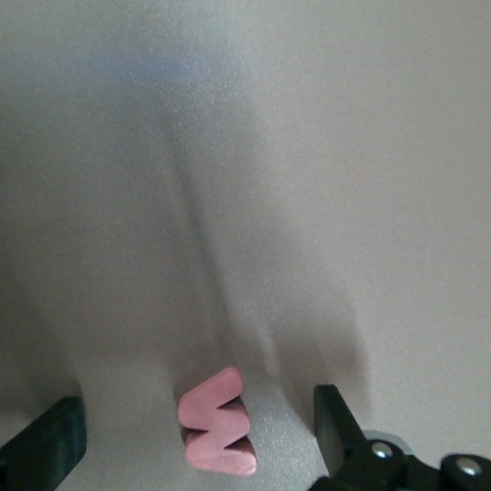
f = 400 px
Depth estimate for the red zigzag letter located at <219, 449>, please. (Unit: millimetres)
That's 134 mm.
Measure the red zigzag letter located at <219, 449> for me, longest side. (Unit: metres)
Best guess, 0.031 m.
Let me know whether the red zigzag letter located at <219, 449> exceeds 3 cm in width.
no
